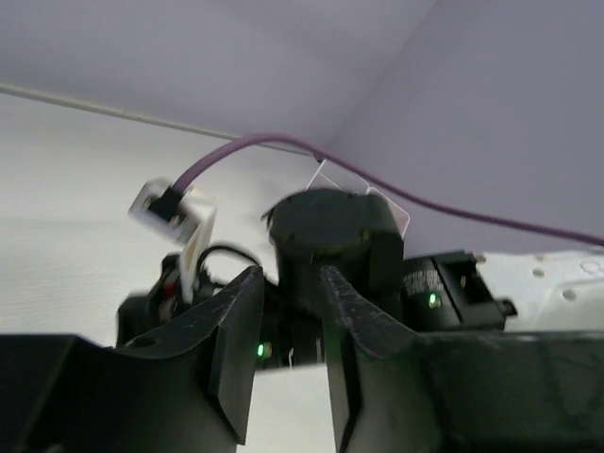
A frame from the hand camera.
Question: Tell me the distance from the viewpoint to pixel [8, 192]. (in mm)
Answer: Roughly 393 millimeters.

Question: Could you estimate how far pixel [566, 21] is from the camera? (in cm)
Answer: The depth is 66.7 centimeters.

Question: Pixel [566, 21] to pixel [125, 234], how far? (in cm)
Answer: My estimate is 82.6 centimeters.

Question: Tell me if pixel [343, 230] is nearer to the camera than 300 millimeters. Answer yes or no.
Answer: Yes

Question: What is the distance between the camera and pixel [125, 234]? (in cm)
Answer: The depth is 44.6 centimeters.

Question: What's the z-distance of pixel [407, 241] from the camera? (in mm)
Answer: 890 millimeters, roughly.

